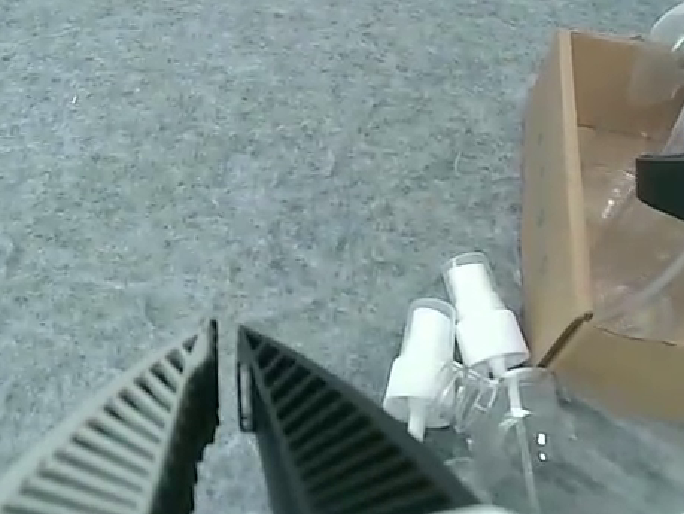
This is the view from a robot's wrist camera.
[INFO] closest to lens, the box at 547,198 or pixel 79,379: pixel 79,379
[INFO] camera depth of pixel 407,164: 34.3 cm
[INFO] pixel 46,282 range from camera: 26.8 cm
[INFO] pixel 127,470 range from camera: 9.0 cm
